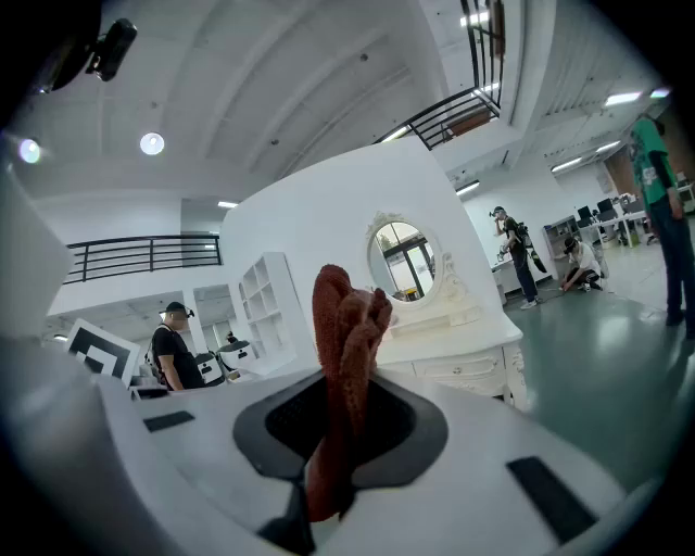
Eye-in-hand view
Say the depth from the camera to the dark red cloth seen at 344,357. 0.09m.
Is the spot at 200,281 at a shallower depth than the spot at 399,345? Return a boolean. False
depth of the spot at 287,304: 1.59m.
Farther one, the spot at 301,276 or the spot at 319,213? The spot at 301,276.
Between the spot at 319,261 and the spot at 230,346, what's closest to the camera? The spot at 319,261.
